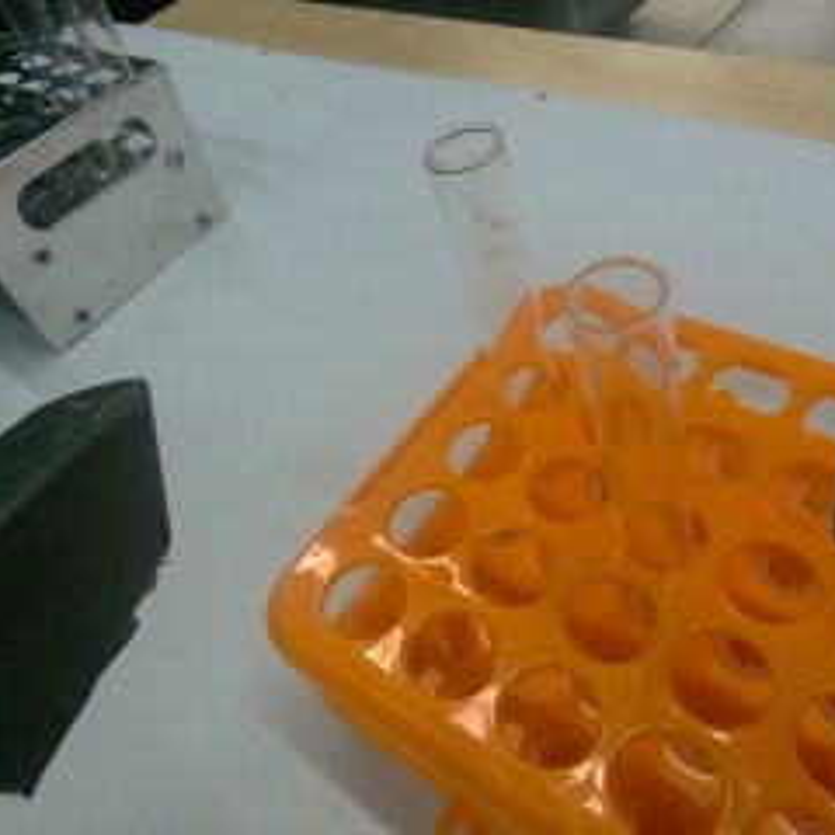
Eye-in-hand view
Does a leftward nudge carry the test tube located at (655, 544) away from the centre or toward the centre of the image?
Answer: toward the centre
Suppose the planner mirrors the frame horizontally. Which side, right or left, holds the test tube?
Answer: left
